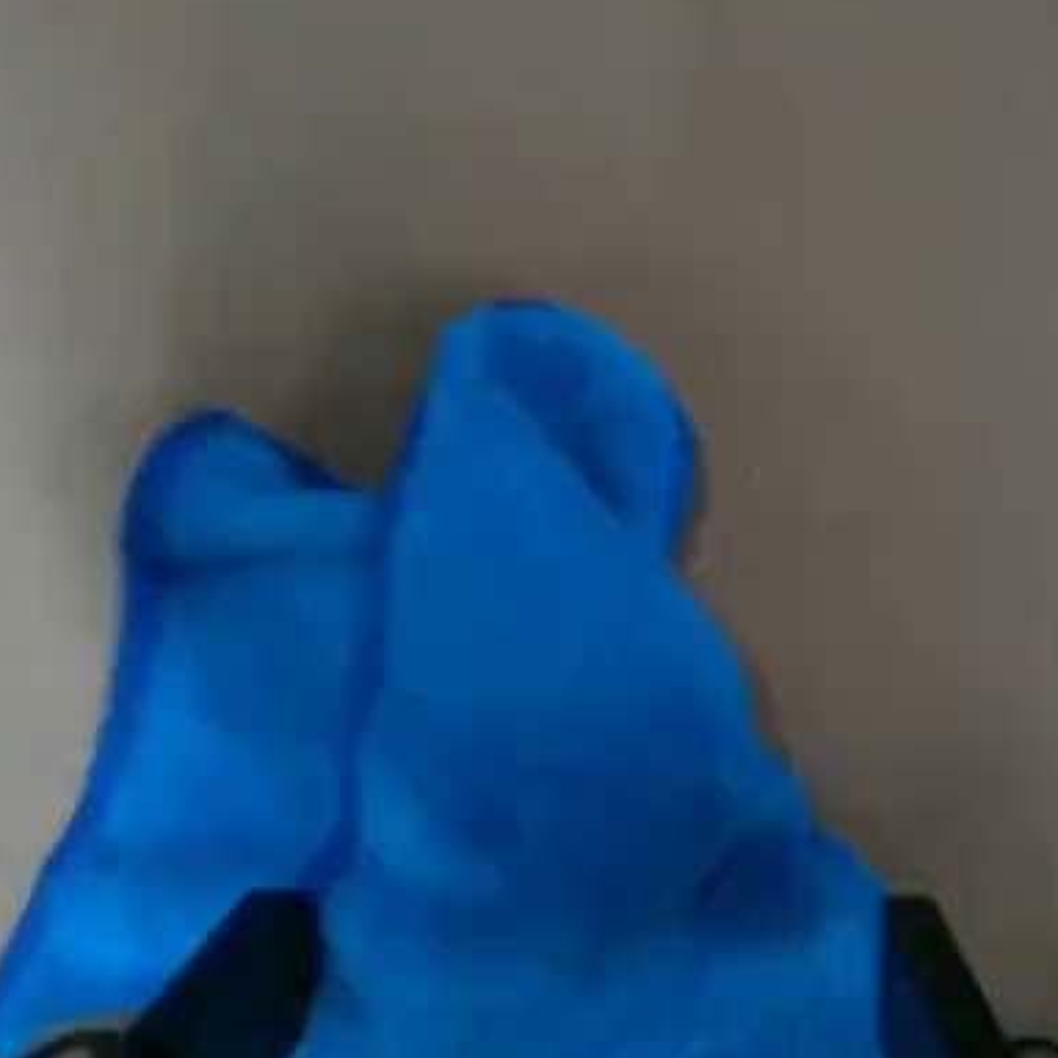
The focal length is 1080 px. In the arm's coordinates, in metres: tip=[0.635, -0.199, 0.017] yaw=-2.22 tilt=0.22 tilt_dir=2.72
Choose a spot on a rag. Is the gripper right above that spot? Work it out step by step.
Rag: pixel (515, 805)
Going straight down, the gripper lands at: (597, 918)
Gap right in the image ≈ -0.010 m
Gap up in the image ≈ 0.023 m
Image right, in the arm's axes = (cos(yaw), sin(yaw)) = (cos(-2.22), sin(-2.22)) = (-0.605, -0.797)
Image up, in the arm's axes = (-sin(yaw), cos(yaw)) = (0.797, -0.605)
Move = gap right × image right + gap up × image up = -0.010 × (-0.605, -0.797) + 0.023 × (0.797, -0.605) = (0.024, -0.006) m
New position = tip + move = (0.635, -0.199) + (0.024, -0.006) = (0.659, -0.205) m
Length of the move = √(0.024² + (-0.006)²) = 0.025 m
Lined up (within 0.02 m)? 0.025 ≥ 0.02, so no
